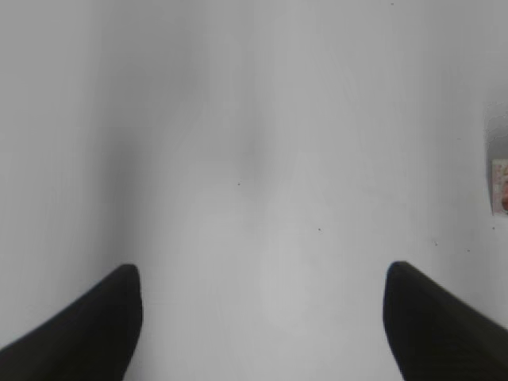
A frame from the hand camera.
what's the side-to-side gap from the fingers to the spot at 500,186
21.2 cm right
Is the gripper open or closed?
Open
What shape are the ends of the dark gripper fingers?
Rounded
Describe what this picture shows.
Two dark, blurry gripper fingers reach in from the bottom corners over a pale grey, mostly bare surface with a few tiny specks, and a small whitish and reddish-brown object is cut off at the right edge.
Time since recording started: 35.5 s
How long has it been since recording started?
35.5 s
